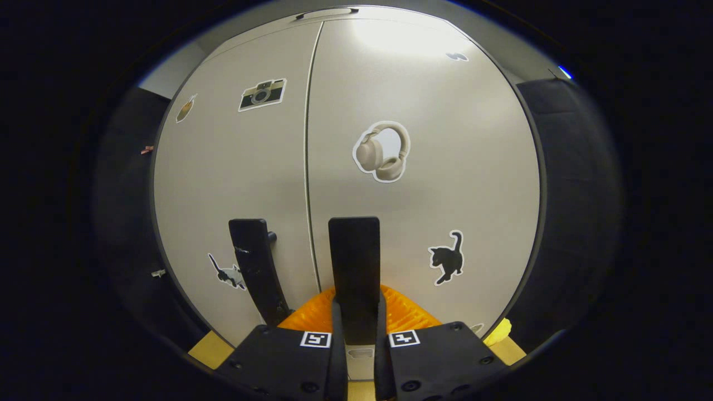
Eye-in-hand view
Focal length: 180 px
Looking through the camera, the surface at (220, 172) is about 13.6 cm away.
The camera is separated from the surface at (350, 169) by 13.6 cm.
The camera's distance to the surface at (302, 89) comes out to 12.5 cm.
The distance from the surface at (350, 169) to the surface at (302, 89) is 9.9 cm.
